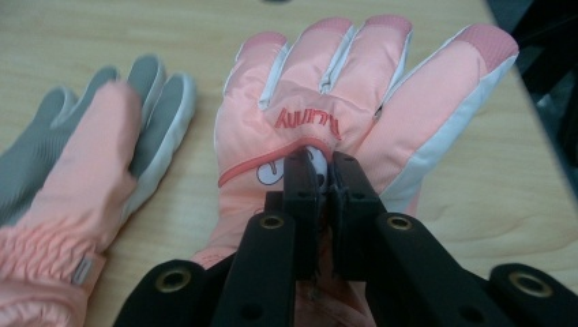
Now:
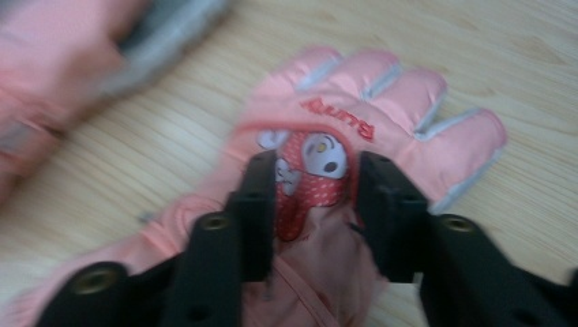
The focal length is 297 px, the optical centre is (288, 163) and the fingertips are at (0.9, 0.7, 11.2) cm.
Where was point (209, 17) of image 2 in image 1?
[184, 121]
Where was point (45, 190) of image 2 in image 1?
[108, 300]
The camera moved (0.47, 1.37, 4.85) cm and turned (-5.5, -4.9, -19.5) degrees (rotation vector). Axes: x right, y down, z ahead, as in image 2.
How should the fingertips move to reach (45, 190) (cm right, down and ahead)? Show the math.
In image 1: (108, 300)
Lens distortion: small
Without the rotation = (108, 300) rotated by (5.5, 4.9, 19.5) degrees = (118, 204)
Shift in x = 118 − 45 = 73 px
Pixels from centre = 118 − 288 = -170 px
Depth = (focal length × move right − pixels from centre × move ahead) ÷ shift = (297 × 0.47 − (-170) × 4.85) ÷ 73 = (139.59 − (-824.5)) ÷ 73 = 964.09 ÷ 73 = 13.2 cm
Right of the camera = (x − centre x) × depth ÷ focal length = (45 − 288) × 13.2 ÷ 297 = -10.8 cm
Down from the camera = (y − centre y) × depth ÷ focal length = (190 − 163) × 13.2 ÷ 297 = 1.2 cm
Offset = (right, down, depth) − fingertips = (-10.8, 1.2, 13.2) − (0.9, 0.7, 11.2) = (-11.7, 0.5, 2.0) cm
Would closing now pinch that exact spot? no
